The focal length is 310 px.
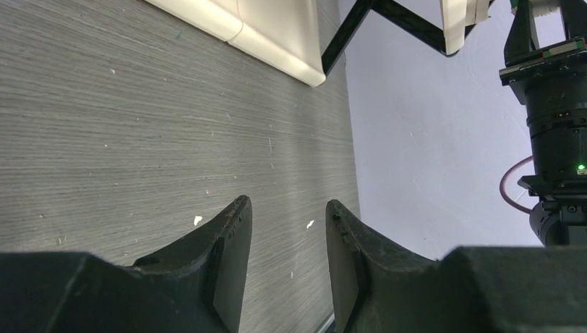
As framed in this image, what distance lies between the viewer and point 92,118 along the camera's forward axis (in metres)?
0.197

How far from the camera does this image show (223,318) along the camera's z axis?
3.37 inches

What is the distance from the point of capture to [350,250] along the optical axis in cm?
8.5

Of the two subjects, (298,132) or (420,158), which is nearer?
(298,132)

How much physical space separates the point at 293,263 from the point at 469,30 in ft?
1.255

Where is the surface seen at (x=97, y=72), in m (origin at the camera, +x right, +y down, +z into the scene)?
(-0.128, -0.061, 0.203)

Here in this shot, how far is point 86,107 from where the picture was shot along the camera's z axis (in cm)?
19.4

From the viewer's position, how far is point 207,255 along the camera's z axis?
78 mm

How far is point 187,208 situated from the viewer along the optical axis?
10.18 inches

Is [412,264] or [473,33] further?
[473,33]

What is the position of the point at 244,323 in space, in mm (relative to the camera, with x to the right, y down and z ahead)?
(-49, 156, 309)

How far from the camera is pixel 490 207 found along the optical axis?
0.620 metres

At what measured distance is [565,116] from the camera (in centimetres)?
29.5

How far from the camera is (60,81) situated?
18.2 centimetres

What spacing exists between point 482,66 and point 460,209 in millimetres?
292

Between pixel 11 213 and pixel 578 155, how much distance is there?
1.412 feet

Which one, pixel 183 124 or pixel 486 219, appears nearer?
pixel 183 124

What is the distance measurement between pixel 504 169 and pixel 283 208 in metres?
0.476

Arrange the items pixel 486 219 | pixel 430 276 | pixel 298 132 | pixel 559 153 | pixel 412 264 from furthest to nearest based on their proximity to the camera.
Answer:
pixel 486 219 > pixel 298 132 > pixel 559 153 > pixel 412 264 > pixel 430 276

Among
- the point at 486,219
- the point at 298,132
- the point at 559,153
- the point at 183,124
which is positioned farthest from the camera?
the point at 486,219

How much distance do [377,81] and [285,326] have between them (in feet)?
1.811

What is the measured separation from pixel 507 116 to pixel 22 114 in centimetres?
71.6

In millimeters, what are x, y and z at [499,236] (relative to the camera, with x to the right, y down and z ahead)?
(409, 139, 615)
